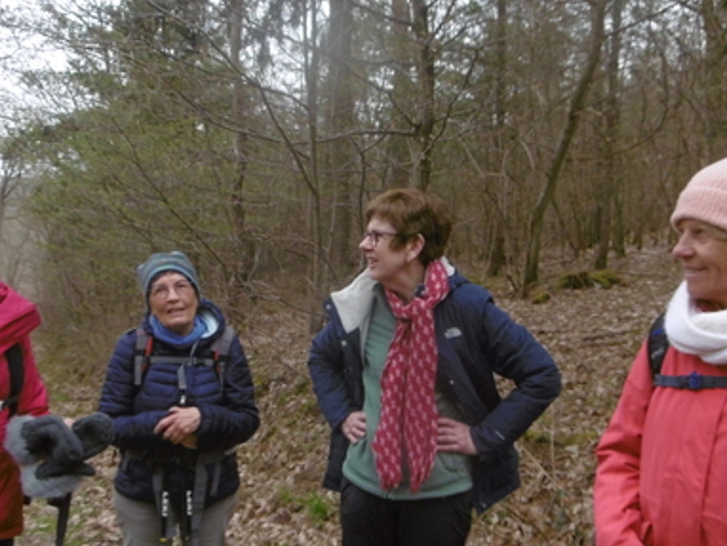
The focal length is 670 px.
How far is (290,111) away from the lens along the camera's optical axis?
686cm

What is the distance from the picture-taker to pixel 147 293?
3306 millimetres

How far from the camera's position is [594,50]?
33.6 ft

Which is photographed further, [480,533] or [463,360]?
[480,533]

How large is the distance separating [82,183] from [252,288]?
279cm

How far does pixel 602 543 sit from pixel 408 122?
499 centimetres

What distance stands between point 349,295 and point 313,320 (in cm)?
529

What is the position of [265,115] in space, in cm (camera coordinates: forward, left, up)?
(707, 100, 160)

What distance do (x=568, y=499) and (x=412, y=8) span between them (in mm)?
4383

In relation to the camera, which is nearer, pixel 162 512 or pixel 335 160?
pixel 162 512

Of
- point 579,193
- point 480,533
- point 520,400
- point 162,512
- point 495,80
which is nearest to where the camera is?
point 520,400

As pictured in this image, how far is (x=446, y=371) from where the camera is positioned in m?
2.69

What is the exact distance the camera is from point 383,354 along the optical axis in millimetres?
2830

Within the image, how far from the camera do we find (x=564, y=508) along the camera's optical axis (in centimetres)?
473

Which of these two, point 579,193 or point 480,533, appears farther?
point 579,193

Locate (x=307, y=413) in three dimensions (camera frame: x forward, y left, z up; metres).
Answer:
(7.65, 0.64, -1.62)

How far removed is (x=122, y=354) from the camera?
10.6 ft

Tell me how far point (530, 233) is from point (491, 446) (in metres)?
10.1

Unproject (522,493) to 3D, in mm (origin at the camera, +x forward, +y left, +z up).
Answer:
(5018, -1214, -1686)

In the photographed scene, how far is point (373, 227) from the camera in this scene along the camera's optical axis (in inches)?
110

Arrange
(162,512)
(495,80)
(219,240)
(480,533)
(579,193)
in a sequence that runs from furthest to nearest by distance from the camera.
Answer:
(579,193), (219,240), (495,80), (480,533), (162,512)

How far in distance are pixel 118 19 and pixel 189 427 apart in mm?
5118

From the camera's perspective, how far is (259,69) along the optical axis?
695 cm
